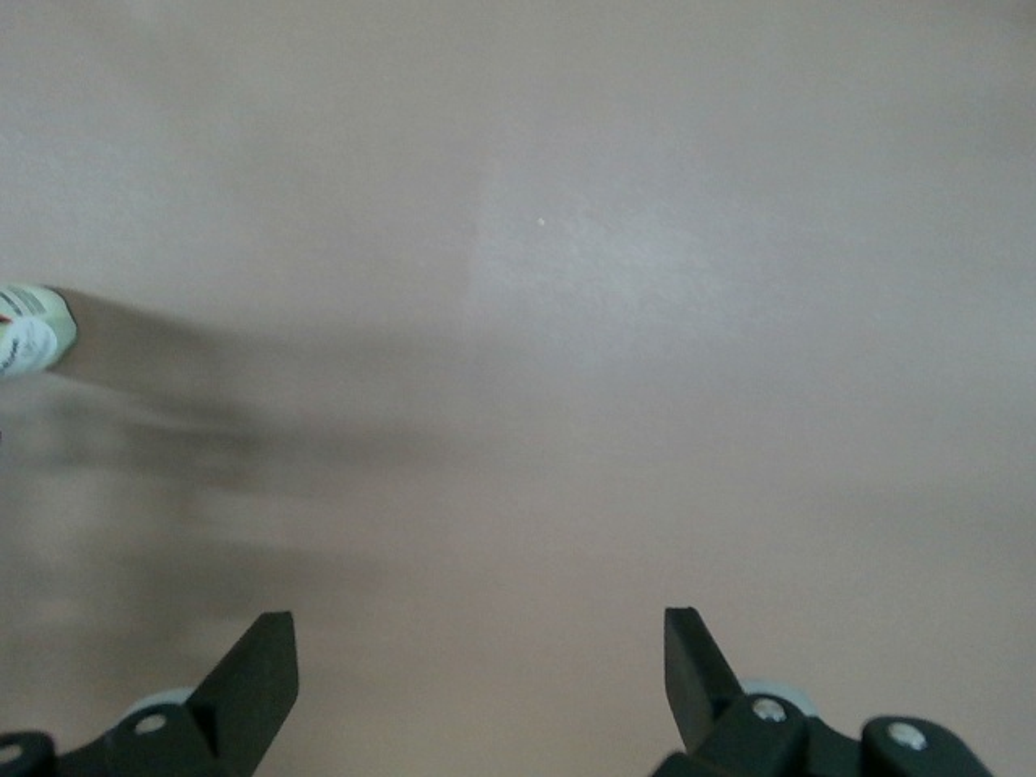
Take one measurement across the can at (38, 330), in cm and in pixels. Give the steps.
True span ≈ 6.9 cm
Opposite edges: (38, 285), (38, 371)
Apparent span = 371 - 285 = 86 px
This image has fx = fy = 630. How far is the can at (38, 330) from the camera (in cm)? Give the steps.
Depth = focal length · true span / apparent span = 630 · 6.9 / 86 = 50.5 cm
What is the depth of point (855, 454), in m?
0.580
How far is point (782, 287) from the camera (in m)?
0.553
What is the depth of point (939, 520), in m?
0.595
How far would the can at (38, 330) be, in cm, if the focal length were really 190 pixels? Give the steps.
Depth = focal length · true span / apparent span = 190 · 6.9 / 86 = 15.2 cm
